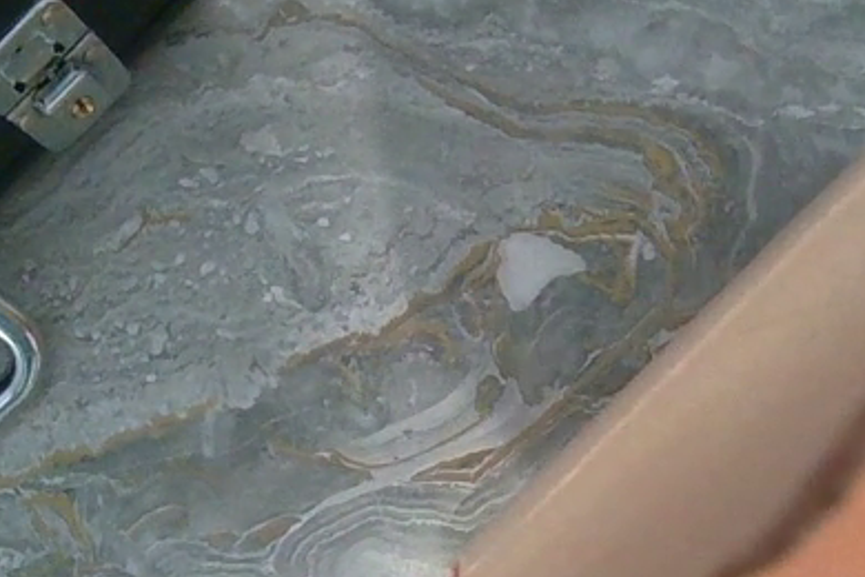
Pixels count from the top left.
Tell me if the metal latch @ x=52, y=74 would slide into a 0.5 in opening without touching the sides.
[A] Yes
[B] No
B
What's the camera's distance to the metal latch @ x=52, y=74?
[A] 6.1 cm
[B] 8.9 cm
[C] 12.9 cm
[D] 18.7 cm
D
